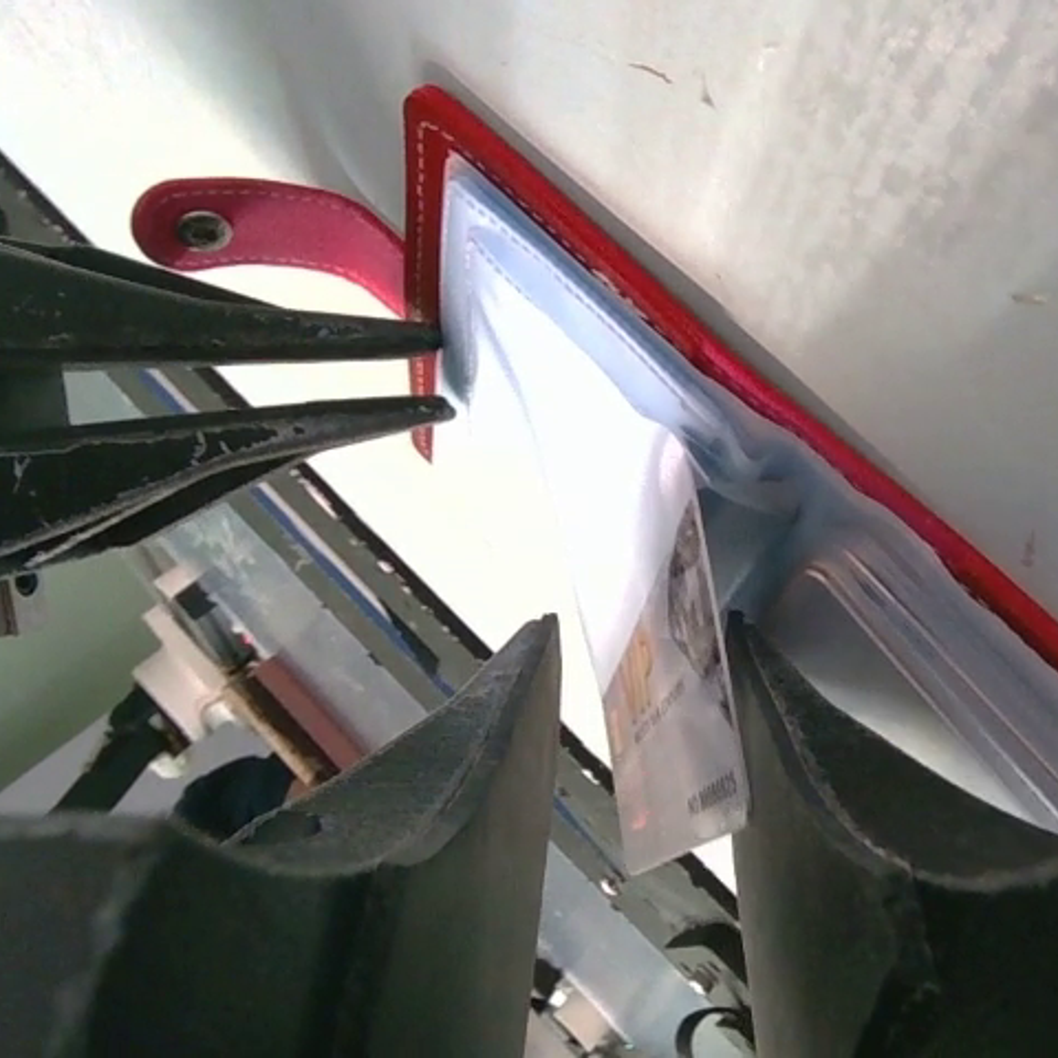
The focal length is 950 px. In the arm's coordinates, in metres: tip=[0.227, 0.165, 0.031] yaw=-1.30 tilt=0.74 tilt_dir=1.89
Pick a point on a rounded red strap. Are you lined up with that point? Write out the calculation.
Rounded red strap: pixel (270, 221)
Spot straight below the gripper: (660, 617)
Offset right in the image ≈ -0.104 m
Offset up in the image ≈ 0.022 m
Image right, in the arm's axes = (cos(yaw), sin(yaw)) = (cos(-1.30), sin(-1.30)) = (0.267, -0.964)
Image up, in the arm's axes = (-sin(yaw), cos(yaw)) = (0.964, 0.267)
Move = offset right · image right + offset up · image up = -0.104 · (0.267, -0.964) + 0.022 · (0.964, 0.267) = (-0.007, 0.106) m
Target = tip + move = (0.227, 0.165) + (-0.007, 0.106) = (0.220, 0.271) m
Length of the move = √((-0.007)² + 0.106²) = 0.106 m
Lined up (within 0.02 m)? 0.106 ≥ 0.02, so no
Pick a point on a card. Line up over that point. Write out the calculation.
Card: pixel (671, 684)
Spot straight below the gripper: (660, 617)
Offset right in the image ≈ 0.006 m
Offset up in the image ≈ -0.007 m
Image right, in the arm's axes = (cos(yaw), sin(yaw)) = (cos(-1.30), sin(-1.30)) = (0.267, -0.964)
Image up, in the arm's axes = (-sin(yaw), cos(yaw)) = (0.964, 0.267)
Move = offset right · image right + offset up · image up = 0.006 · (0.267, -0.964) + (-0.007) · (0.964, 0.267) = (-0.005, -0.008) m
Target = tip + move = (0.227, 0.165) + (-0.005, -0.008) = (0.222, 0.157) m
Length of the move = √((-0.005)² + (-0.008)²) = 0.009 m
Lined up before the move (within 0.02 m)? 0.009 < 0.02, so yes
